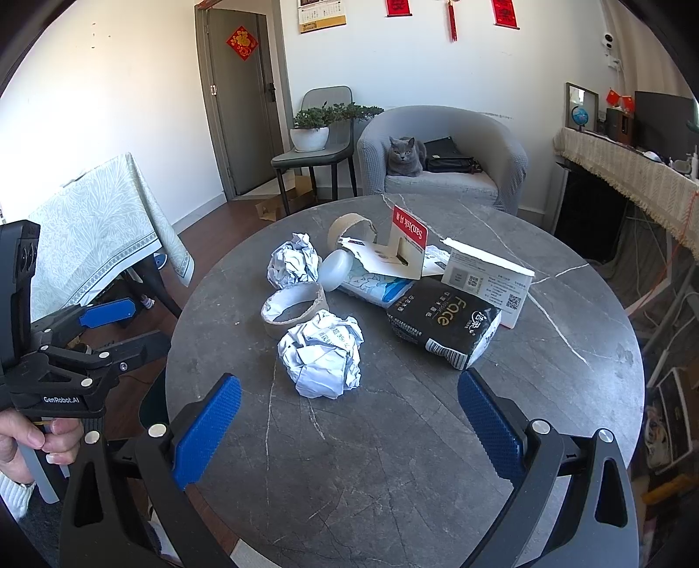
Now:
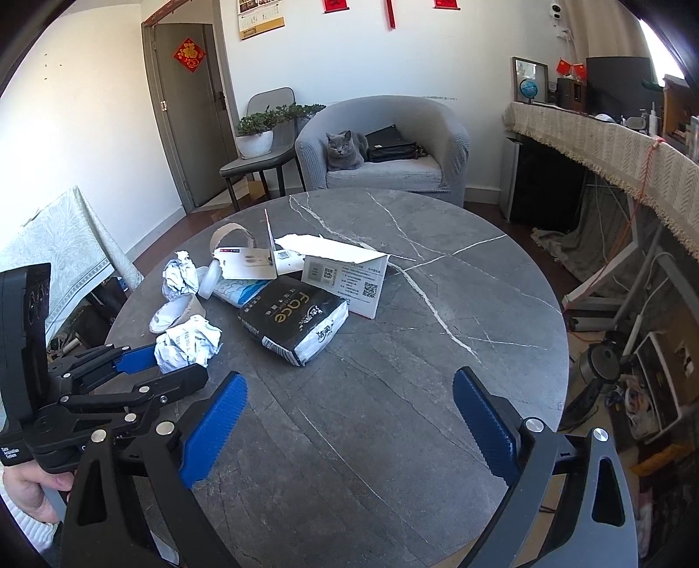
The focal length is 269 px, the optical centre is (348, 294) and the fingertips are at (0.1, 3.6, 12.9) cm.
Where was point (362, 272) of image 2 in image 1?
[508, 285]
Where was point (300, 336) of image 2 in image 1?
[474, 341]
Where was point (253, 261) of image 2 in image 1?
[385, 257]
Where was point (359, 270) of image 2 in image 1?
[506, 282]
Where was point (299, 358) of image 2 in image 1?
[468, 363]
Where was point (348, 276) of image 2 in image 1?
[494, 286]
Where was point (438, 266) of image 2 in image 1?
[548, 286]
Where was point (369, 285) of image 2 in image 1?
[513, 297]
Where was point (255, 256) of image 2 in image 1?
[384, 252]
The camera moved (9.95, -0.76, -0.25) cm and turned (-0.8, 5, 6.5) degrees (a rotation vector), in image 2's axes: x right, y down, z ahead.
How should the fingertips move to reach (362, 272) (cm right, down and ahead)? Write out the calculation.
In image 1: (508, 285)
Lens distortion: too large to triangulate
Depth by eye ≈ 20.0 cm
Right of the camera = (x − centre x) × depth / focal length = (362 − 348) × 20.0 / 269 = 1.0 cm
Down from the camera = (y − centre y) × depth / focal length = (272 − 294) × 20.0 / 269 = -1.6 cm
From the fingertips = (right, down, depth) − fingertips = (1.0, -1.6, 20.0) − (0.1, 3.6, 12.9) = (0.9, -5.2, 7.1) cm
Between the fingers? no
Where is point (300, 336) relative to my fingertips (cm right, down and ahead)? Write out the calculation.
In image 1: (474, 341)
Lens distortion: too large to triangulate
Depth by eye ≈ 16.6 cm
Right of the camera = (x − centre x) × depth / focal length = (300 − 348) × 16.6 / 269 = -3.0 cm
Down from the camera = (y − centre y) × depth / focal length = (336 − 294) × 16.6 / 269 = 2.6 cm
From the fingertips = (right, down, depth) − fingertips = (-3.0, 2.6, 16.6) − (0.1, 3.6, 12.9) = (-3.1, -1.0, 3.7) cm
Between the fingers? no
